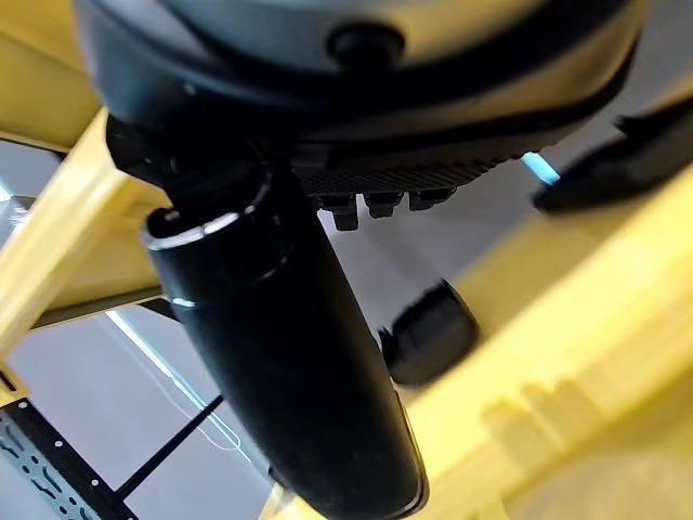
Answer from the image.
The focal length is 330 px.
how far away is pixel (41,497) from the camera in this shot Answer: around 14.2 inches
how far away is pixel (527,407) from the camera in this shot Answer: around 9.8 inches
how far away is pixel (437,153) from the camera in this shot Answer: around 2.4 inches
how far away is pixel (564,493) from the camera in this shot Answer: around 8.8 inches
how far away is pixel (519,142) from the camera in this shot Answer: around 2.4 inches
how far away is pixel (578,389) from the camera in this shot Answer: around 9.2 inches
